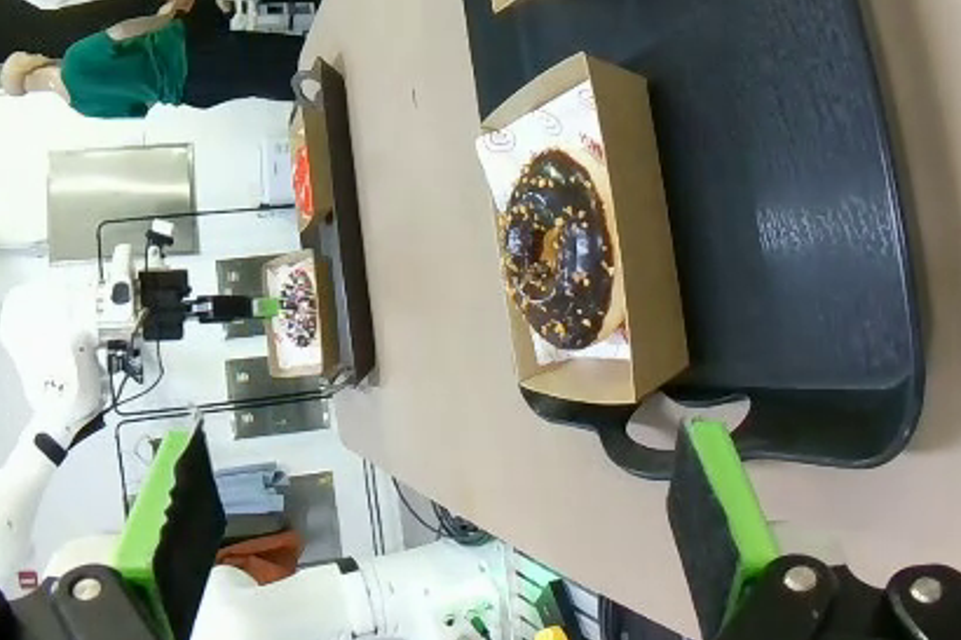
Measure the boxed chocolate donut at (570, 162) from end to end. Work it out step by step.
Physical size: about 14.5 cm
Edge pixels: (553, 68), (610, 401)
Size in the image = sqrt((610 - 553)^2 + (401 - 68)^2) = 338 px
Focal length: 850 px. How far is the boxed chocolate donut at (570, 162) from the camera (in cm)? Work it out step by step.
Depth = focal length * physical size / size in the image = 850 * 14.5 / 338 = 36.5 cm
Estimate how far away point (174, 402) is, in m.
4.04
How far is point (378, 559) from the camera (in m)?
1.03
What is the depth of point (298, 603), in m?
0.96
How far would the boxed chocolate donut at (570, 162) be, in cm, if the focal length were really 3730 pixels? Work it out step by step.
Depth = focal length * physical size / size in the image = 3730 * 14.5 / 338 = 160.0 cm
